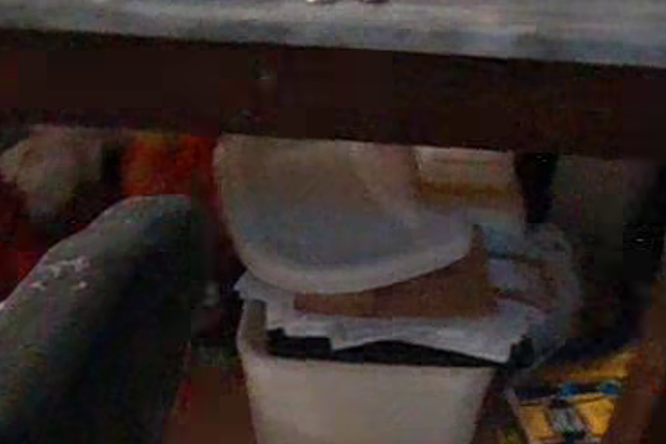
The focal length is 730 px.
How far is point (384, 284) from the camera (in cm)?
86.7
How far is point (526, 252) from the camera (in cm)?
98.6
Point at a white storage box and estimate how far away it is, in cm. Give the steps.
Pixel: (317, 410)
Endpoints: (245, 373), (472, 437)
Size in pixels = sqrt((472 - 245)^2 + (437 - 373)^2) = 236 px
Real size: about 30.0 cm
Distance = focal length * real size / size in pixels = 730 * 30.0 / 236 = 92.8 cm
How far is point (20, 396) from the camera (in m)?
0.060
